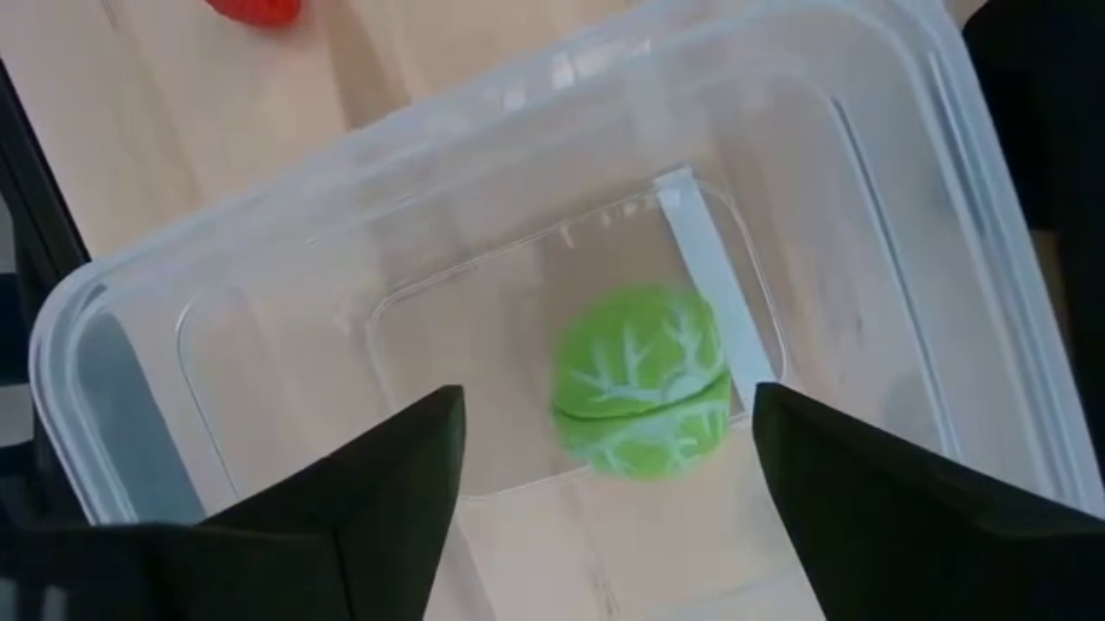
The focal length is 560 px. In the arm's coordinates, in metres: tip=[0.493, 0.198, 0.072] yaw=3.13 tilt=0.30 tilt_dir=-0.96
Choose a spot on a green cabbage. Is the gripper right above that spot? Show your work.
Green cabbage: pixel (639, 401)
Going straight down, the gripper lands at: (629, 367)
Offset right in the image ≈ 0.003 m
Offset up in the image ≈ -0.008 m
Image right, in the arm's axes = (cos(yaw), sin(yaw)) = (cos(3.13), sin(3.13)) = (-1.000, 0.012)
Image up, in the arm's axes = (-sin(yaw), cos(yaw)) = (-0.012, -1.000)
Move = offset right × image right + offset up × image up = 0.003 × (-1.000, 0.012) + (-0.008) × (-0.012, -1.000) = (-0.003, 0.008) m
Target = tip + move = (0.493, 0.198) + (-0.003, 0.008) = (0.490, 0.206) m
Distance to move = √((-0.003)² + 0.008²) = 0.009 m
Lined up (within 0.02 m)? 0.009 < 0.02, so yes
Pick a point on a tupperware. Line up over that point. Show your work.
Tupperware: pixel (259, 275)
Going straight down, the gripper lands at: (629, 367)
Offset right in the image ≈ -0.125 m
Offset up in the image ≈ 0.022 m
Image right, in the arm's axes = (cos(yaw), sin(yaw)) = (cos(3.13), sin(3.13)) = (-1.000, 0.012)
Image up, in the arm's axes = (-sin(yaw), cos(yaw)) = (-0.012, -1.000)
Move = offset right × image right + offset up × image up = -0.125 × (-1.000, 0.012) + 0.022 × (-0.012, -1.000) = (0.125, -0.024) m
Target = tip + move = (0.493, 0.198) + (0.125, -0.024) = (0.618, 0.174) m
Distance to move = √(0.125² + (-0.024)²) = 0.127 m
Lined up to begin with (within 0.02 m)? 0.127 ≥ 0.02, so no
